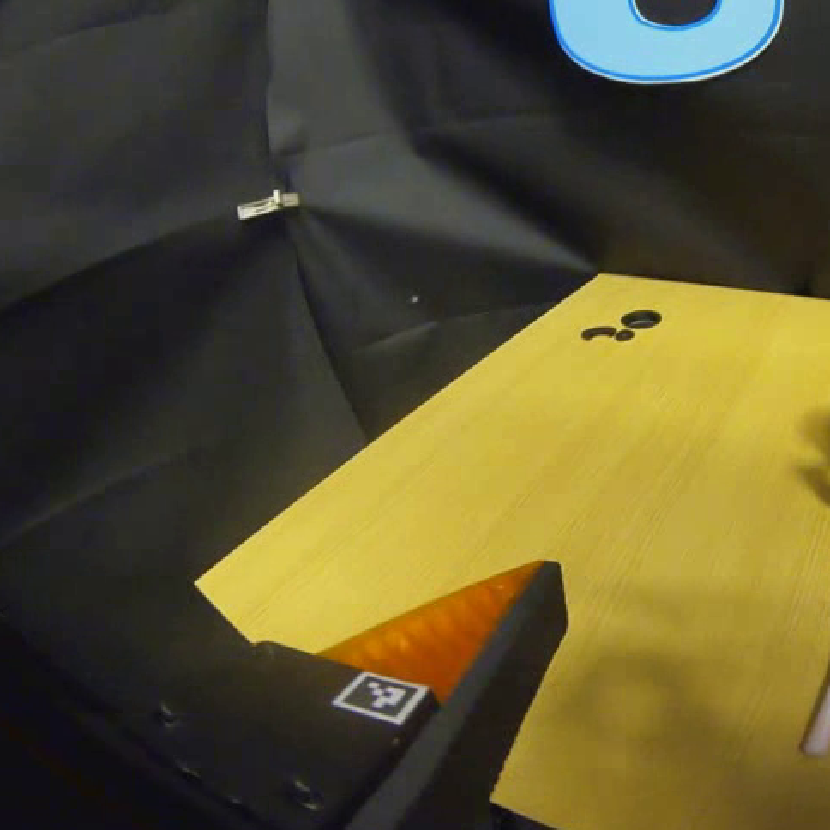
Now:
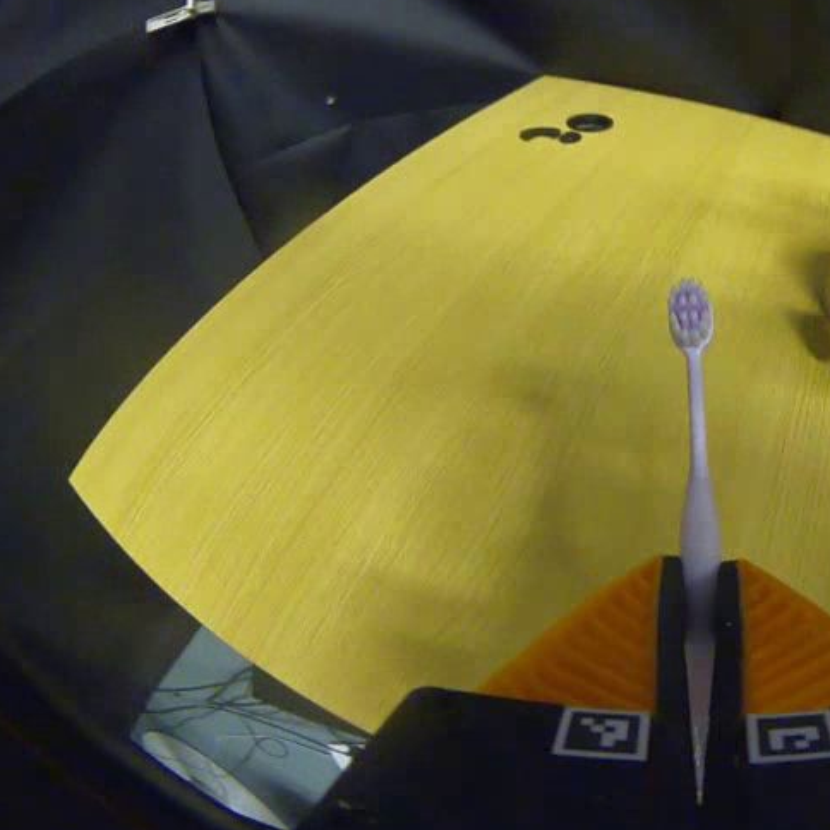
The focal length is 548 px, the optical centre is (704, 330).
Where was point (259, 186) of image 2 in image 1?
[359, 373]
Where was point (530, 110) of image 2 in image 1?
[590, 310]
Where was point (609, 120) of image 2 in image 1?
[658, 316]
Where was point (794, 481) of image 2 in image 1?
[809, 613]
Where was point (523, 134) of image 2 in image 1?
[585, 334]
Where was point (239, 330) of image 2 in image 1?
[349, 496]
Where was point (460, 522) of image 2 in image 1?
hidden
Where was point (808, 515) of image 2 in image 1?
[820, 639]
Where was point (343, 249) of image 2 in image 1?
[436, 435]
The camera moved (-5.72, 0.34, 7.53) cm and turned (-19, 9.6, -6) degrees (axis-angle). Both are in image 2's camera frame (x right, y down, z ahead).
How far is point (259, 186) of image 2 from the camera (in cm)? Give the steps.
Same point in image 1: (359, 373)
Lens distortion: too large to triangulate
Depth by eye ≈ 53.9 cm
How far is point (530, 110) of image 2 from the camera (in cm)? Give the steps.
Same point in image 1: (590, 310)
Lens distortion: too large to triangulate
Depth by eye ≈ 59.5 cm
